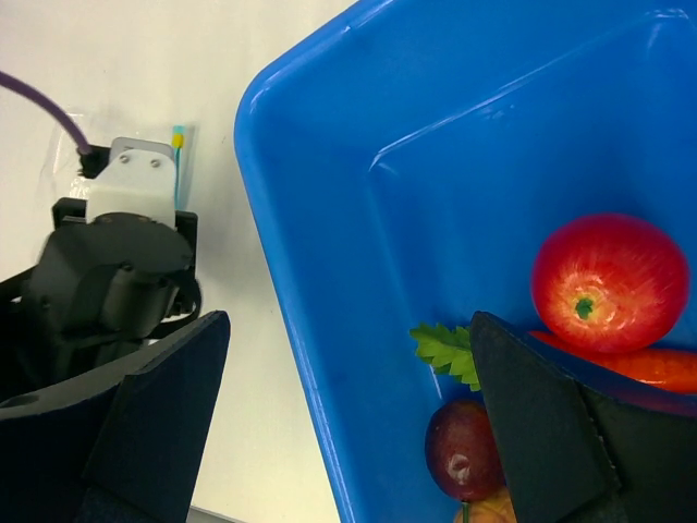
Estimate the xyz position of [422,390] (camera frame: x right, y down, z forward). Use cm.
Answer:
(5.3, 9.5, 32.5)

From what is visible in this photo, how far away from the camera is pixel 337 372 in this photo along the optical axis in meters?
0.253

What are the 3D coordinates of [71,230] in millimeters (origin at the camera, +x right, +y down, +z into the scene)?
(-142, -18, 214)

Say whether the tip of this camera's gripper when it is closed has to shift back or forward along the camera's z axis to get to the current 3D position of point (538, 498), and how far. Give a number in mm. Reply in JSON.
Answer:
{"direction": "back", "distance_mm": 52}

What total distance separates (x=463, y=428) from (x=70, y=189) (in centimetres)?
57.6

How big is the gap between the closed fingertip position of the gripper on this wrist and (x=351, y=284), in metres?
0.148

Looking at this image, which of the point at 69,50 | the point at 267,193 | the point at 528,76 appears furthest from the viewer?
the point at 69,50

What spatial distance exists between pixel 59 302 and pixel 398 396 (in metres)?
0.211

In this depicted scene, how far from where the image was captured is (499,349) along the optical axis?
123 mm

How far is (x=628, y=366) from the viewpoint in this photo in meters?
0.256

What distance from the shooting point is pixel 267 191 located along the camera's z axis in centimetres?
26.5

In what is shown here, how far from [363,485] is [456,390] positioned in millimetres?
118

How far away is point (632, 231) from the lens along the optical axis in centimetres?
22.2

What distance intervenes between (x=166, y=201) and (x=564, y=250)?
0.245 meters

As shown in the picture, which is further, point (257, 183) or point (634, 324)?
point (257, 183)

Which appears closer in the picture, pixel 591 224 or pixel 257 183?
pixel 591 224

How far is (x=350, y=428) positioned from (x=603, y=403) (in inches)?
7.53

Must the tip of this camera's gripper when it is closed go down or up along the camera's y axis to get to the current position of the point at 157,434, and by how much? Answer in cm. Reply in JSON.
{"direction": "down", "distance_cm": 1.9}

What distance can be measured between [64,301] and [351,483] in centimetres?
17.7

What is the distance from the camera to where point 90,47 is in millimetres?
551

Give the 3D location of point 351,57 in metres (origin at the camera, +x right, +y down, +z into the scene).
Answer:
(-0.001, -0.126, 0.256)

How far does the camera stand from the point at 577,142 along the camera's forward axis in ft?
0.961

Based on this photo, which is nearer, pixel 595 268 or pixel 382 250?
pixel 595 268

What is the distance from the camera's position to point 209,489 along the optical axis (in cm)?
45.0

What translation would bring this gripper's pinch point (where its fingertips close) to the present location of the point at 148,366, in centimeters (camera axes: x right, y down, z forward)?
(-4.4, 0.3, -5.4)

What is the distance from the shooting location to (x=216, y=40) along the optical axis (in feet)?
1.484

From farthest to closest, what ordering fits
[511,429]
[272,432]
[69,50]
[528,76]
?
1. [69,50]
2. [272,432]
3. [528,76]
4. [511,429]
